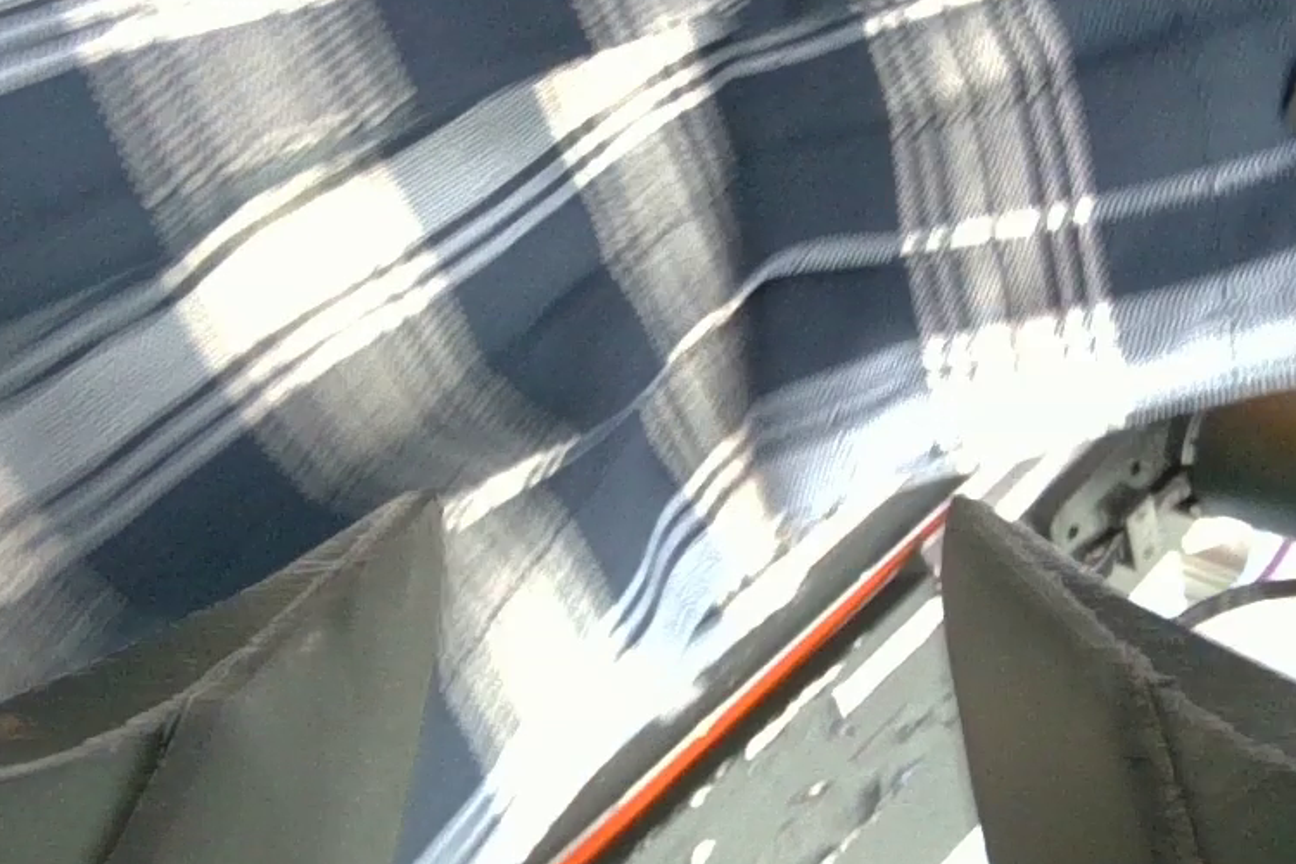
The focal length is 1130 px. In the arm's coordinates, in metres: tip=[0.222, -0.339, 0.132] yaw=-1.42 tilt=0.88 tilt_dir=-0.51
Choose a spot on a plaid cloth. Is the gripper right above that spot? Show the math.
Plaid cloth: pixel (484, 142)
Where the gripper would land: (435, 404)
Offset right in the image ≈ 0.015 m
Offset up in the image ≈ 0.048 m
Image right, in the arm's axes = (cos(yaw), sin(yaw)) = (cos(-1.42), sin(-1.42)) = (0.150, -0.989)
Image up, in the arm's axes = (-sin(yaw), cos(yaw)) = (0.989, 0.150)
Move = offset right × image right + offset up × image up = 0.015 × (0.150, -0.989) + 0.048 × (0.989, 0.150) = (0.050, -0.008) m
Goal = tip + move = (0.222, -0.339) + (0.050, -0.008) = (0.272, -0.347) m
Length of the move = √(0.050² + (-0.008)²) = 0.051 m
Lined up (within 0.02 m)? 0.051 ≥ 0.02, so no
